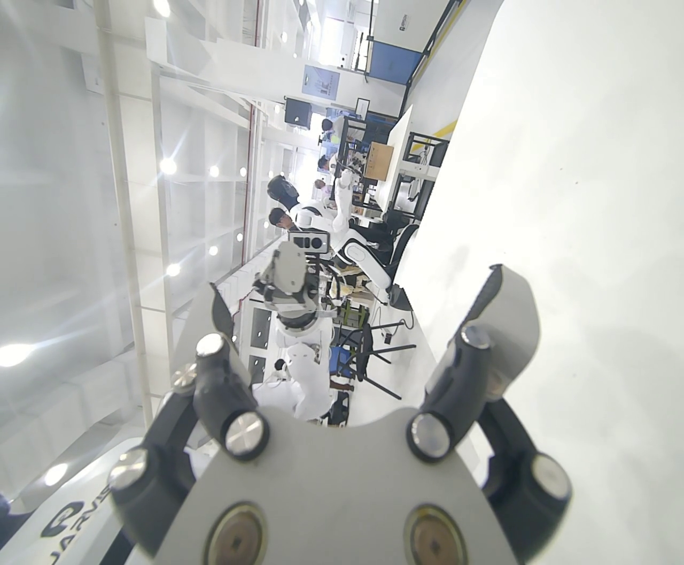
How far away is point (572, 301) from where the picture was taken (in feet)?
0.624

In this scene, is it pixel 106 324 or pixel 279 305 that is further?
pixel 106 324

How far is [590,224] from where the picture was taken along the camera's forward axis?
0.190 m

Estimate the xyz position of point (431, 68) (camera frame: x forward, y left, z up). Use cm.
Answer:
(312.7, -110.0, 262.1)

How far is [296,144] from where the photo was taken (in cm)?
526.2

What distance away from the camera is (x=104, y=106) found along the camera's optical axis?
8.818 ft

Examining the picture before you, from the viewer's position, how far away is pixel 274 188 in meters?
1.844

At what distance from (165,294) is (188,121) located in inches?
103.63

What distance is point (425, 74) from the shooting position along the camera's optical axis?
339.3cm

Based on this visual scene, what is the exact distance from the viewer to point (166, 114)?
10.755 ft

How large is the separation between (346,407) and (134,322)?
4141mm

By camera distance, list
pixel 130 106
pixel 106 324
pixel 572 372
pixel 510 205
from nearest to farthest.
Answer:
1. pixel 572 372
2. pixel 510 205
3. pixel 130 106
4. pixel 106 324

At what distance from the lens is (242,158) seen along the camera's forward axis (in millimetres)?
5077

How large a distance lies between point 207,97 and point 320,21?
259.8cm

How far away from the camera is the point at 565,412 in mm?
175

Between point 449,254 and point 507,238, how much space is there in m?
0.140

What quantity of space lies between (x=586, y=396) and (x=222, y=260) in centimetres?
557.8

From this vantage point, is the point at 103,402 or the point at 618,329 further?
the point at 103,402

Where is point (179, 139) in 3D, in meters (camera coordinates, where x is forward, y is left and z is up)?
(3.548, 2.506, 1.961)

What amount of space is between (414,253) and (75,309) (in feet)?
13.102

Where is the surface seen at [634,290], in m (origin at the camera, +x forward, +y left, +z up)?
(0.153, -0.182, -0.013)

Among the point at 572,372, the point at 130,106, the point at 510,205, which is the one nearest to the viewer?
the point at 572,372

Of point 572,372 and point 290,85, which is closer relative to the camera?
point 572,372
